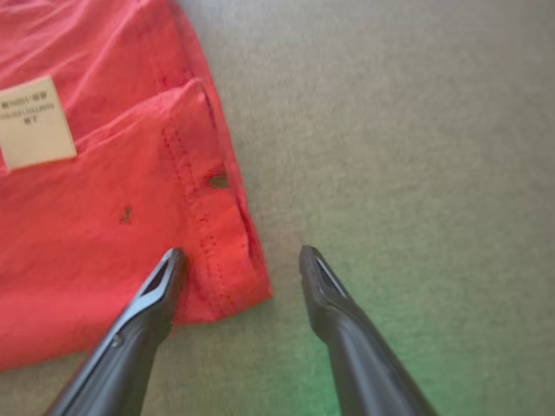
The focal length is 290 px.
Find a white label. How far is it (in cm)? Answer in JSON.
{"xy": [32, 123], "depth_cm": 11.4}
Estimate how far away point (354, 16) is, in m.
0.157
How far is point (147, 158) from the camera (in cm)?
11.0
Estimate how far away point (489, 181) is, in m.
0.114
